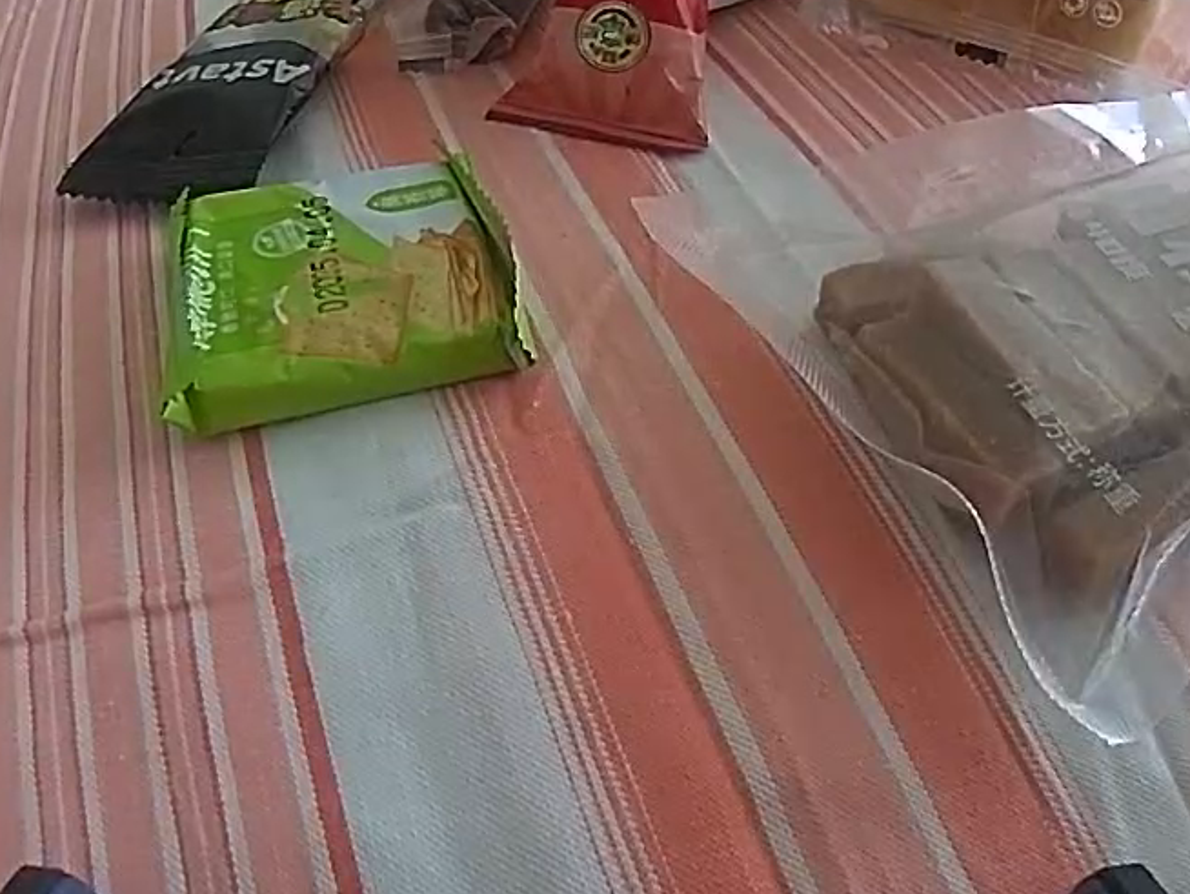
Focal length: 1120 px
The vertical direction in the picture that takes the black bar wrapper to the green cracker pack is down.
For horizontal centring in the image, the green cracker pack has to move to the right.
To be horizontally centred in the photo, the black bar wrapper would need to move right.
